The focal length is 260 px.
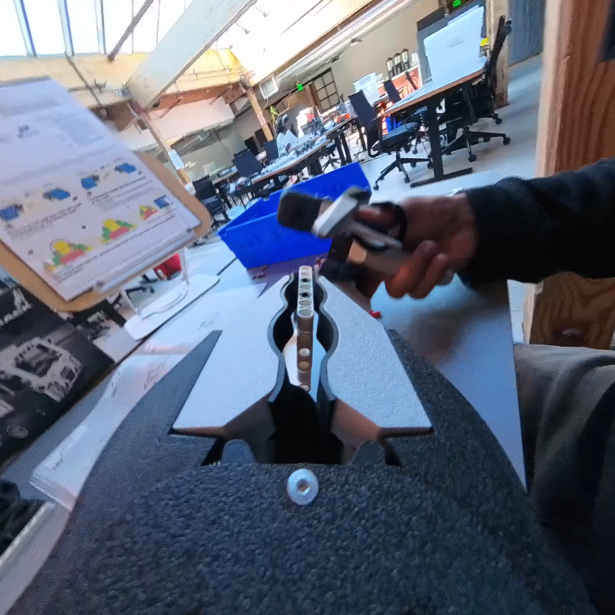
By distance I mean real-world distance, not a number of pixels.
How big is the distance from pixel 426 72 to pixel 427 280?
624.7 centimetres

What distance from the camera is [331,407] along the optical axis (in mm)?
72

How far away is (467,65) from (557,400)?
396.5 cm

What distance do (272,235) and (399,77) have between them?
5.698 m

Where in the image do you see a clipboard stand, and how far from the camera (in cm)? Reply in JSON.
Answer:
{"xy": [83, 186], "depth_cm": 49.6}

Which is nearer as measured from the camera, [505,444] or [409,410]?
[409,410]

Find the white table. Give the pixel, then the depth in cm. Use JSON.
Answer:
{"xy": [463, 349], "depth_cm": 22.9}

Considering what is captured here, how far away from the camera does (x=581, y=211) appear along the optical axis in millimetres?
237

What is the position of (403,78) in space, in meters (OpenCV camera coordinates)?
(1.637, -3.899, 4.402)

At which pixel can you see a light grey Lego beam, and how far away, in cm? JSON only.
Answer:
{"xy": [305, 319], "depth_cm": 11.1}

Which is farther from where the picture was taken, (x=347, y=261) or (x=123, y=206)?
(x=123, y=206)

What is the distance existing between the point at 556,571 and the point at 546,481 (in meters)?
0.297

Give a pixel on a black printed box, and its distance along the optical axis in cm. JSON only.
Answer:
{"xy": [40, 366], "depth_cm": 40.1}

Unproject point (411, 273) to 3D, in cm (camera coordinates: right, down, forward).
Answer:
(9.4, -3.1, 23.3)

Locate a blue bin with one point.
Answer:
(282, 229)

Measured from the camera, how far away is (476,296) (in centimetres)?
26.9

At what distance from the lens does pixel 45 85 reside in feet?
1.764

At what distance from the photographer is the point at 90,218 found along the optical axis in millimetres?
486

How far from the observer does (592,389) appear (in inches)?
11.30

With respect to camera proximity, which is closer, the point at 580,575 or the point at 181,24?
the point at 580,575

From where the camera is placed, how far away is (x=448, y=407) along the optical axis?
0.069 meters

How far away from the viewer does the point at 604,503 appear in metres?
0.159

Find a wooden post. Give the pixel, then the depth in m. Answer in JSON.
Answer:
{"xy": [579, 100], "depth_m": 0.487}
